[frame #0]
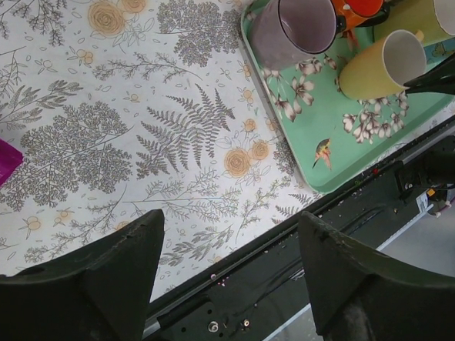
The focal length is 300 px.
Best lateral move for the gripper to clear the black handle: left.
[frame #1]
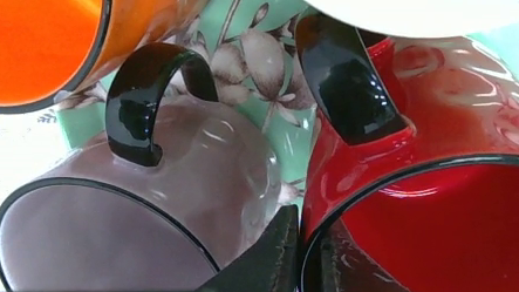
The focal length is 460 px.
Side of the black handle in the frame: left.
